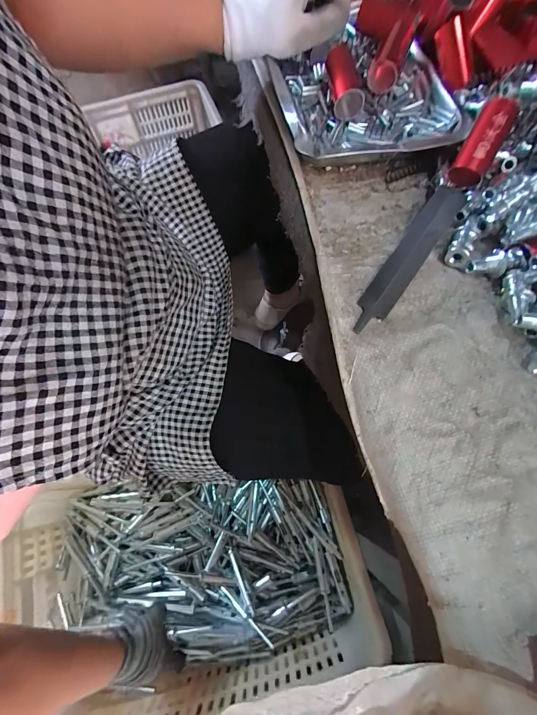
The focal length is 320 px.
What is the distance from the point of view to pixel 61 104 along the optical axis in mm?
191

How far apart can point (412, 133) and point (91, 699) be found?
91.5 cm

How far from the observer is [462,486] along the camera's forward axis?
0.221 meters

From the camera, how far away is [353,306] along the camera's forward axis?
27.1 centimetres

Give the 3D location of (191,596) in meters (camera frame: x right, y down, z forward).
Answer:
(-0.134, 0.414, 0.547)

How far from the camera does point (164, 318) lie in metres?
0.306

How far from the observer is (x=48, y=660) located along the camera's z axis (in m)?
0.332

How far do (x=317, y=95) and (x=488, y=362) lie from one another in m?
0.316

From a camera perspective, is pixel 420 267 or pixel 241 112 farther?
pixel 241 112

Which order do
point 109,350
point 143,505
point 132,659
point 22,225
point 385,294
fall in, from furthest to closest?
point 143,505 > point 132,659 > point 385,294 > point 109,350 > point 22,225

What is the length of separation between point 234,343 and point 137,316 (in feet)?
0.722

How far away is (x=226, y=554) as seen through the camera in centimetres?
58.7

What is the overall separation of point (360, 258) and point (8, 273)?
25.1 cm

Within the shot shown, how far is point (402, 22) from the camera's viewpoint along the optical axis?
320 millimetres

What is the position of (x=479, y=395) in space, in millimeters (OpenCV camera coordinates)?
(160, 29, 244)

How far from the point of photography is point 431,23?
33.6cm

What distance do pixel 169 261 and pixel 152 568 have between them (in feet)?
1.839

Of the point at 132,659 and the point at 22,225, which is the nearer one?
the point at 22,225

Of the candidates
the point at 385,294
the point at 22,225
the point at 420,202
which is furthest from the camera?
the point at 420,202

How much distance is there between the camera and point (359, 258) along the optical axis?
0.939ft

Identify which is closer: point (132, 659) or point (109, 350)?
point (109, 350)

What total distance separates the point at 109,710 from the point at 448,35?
978mm

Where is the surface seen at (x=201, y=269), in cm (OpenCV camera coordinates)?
(-8.5, -11.1, 40.5)
